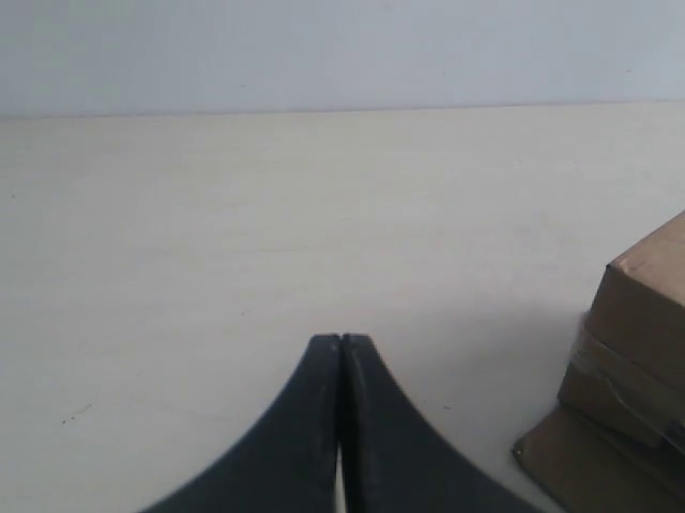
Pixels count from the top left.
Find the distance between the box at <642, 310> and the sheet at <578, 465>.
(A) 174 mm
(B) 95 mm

B

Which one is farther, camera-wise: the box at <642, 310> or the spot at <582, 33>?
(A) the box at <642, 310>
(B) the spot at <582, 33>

B

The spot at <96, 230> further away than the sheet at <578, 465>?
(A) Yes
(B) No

A

